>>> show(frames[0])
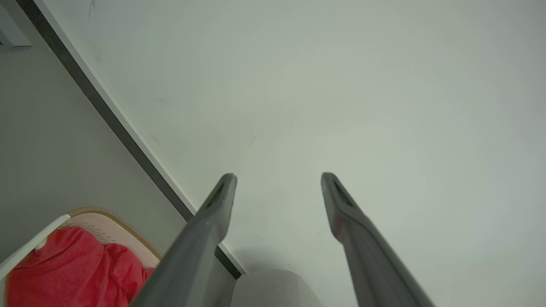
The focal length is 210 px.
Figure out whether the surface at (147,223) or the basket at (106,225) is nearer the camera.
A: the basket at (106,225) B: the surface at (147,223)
A

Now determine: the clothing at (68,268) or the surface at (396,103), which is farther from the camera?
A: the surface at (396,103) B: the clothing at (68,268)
A

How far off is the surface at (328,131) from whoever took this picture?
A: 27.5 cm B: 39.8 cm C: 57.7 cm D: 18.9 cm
C

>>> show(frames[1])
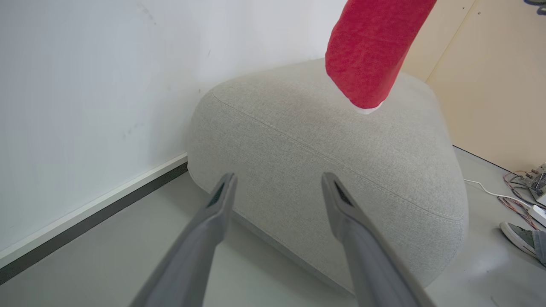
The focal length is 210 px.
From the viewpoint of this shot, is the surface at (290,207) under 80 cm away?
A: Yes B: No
A

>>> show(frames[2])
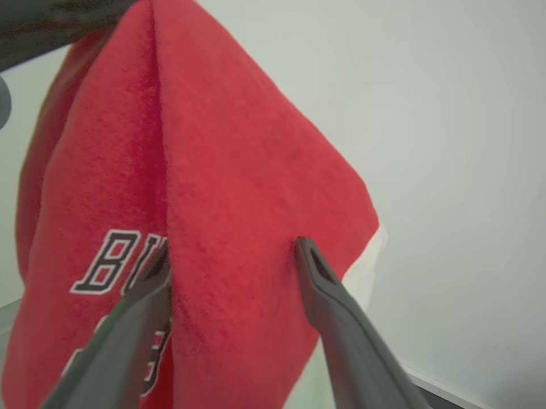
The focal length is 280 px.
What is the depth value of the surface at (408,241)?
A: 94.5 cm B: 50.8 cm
B

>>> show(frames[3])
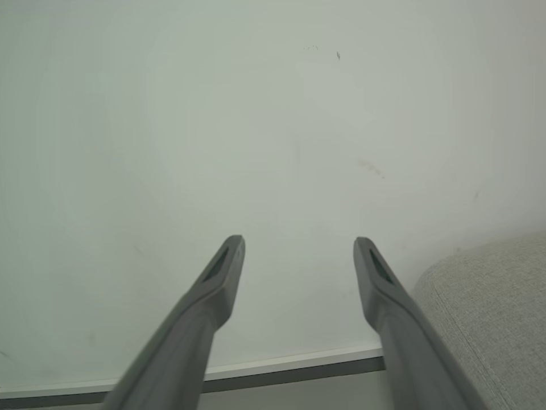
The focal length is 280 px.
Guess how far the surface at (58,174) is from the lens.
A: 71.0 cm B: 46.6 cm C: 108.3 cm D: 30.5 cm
B

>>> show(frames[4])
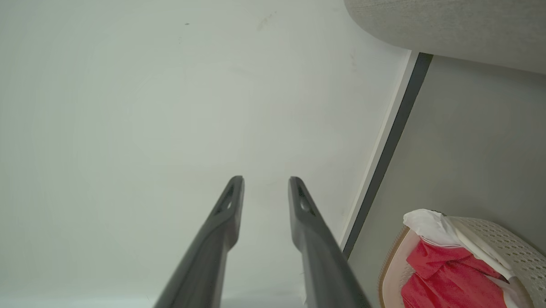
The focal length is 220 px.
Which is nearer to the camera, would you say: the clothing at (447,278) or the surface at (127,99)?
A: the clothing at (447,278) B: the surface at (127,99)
A

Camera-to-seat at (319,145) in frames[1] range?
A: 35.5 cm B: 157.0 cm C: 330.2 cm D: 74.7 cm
A

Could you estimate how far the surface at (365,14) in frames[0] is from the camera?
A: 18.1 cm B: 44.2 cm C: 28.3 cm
B

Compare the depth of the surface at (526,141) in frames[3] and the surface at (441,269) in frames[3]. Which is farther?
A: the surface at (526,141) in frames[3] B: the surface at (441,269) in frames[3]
A

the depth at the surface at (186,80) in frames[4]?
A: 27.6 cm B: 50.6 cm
B

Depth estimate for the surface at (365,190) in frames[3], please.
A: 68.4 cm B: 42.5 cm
B

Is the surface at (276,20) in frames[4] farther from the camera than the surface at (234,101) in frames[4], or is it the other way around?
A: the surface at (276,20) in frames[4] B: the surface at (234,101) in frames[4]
B

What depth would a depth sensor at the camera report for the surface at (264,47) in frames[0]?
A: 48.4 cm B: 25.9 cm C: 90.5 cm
A

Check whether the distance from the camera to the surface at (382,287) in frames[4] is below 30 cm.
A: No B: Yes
A

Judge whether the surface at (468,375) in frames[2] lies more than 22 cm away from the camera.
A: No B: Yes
B

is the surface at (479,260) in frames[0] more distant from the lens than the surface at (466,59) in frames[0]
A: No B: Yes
B

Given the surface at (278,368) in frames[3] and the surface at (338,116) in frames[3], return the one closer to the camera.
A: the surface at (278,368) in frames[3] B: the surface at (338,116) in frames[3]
B

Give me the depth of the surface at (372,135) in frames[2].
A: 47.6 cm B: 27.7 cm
A

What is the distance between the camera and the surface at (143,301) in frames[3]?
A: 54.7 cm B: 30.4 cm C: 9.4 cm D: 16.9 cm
A

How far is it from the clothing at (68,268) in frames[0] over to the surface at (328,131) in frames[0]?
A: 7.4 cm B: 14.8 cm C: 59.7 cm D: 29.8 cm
C

